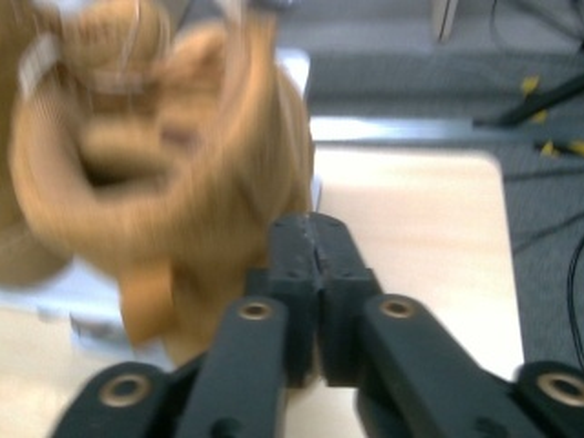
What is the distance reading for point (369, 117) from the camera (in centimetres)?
140.2

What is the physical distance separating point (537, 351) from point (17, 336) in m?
1.05

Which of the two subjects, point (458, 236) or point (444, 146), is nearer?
point (458, 236)

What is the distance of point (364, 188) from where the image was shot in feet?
1.56

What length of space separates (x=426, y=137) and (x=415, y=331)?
1.36 m

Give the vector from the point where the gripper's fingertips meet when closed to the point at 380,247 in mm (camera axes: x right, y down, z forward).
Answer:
(93, 24, 321)

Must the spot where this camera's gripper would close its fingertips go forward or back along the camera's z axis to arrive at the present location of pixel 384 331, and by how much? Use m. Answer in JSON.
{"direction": "back", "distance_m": 0.047}

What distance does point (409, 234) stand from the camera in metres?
0.44

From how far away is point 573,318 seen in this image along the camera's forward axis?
0.99m

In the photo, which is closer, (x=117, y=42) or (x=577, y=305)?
(x=117, y=42)

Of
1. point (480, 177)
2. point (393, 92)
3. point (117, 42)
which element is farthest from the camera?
point (393, 92)

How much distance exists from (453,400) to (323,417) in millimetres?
338

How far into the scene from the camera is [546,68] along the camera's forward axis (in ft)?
4.72

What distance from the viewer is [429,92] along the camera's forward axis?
1.43 m

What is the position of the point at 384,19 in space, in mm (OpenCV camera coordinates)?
(381, -834, 1673)

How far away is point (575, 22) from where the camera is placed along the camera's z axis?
5.065ft

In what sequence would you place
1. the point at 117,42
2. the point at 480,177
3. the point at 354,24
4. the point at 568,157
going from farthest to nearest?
1. the point at 354,24
2. the point at 568,157
3. the point at 480,177
4. the point at 117,42

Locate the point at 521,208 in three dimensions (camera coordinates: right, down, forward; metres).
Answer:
(0.646, -0.029, 1.160)

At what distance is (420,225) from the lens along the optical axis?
1.450 feet

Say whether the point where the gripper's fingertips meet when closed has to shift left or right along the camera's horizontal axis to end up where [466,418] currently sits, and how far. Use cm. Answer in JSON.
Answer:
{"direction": "right", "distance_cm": 1.9}

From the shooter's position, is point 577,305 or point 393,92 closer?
point 577,305

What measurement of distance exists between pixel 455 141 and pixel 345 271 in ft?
4.45

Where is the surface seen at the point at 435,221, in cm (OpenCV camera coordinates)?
(15.5, 0.3, 44.3)

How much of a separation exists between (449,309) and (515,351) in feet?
0.20

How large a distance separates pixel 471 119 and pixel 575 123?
303 millimetres

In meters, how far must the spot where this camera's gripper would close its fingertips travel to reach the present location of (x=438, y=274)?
0.34

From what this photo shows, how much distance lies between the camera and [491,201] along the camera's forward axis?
44.9 centimetres
